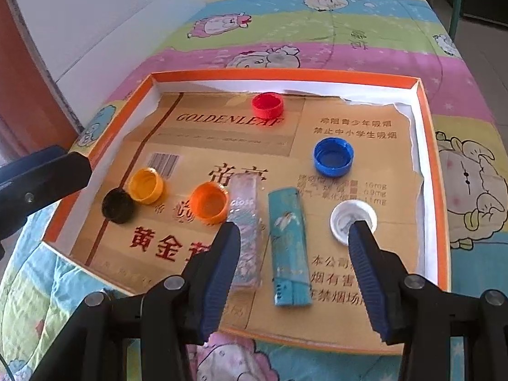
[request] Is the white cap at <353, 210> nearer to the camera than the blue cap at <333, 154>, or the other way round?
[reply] white cap
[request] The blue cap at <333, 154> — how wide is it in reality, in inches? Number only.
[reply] 1.2
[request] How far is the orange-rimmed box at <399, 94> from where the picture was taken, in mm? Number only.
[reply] 255
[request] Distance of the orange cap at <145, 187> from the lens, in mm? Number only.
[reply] 214
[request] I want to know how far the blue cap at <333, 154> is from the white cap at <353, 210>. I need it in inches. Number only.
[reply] 2.1
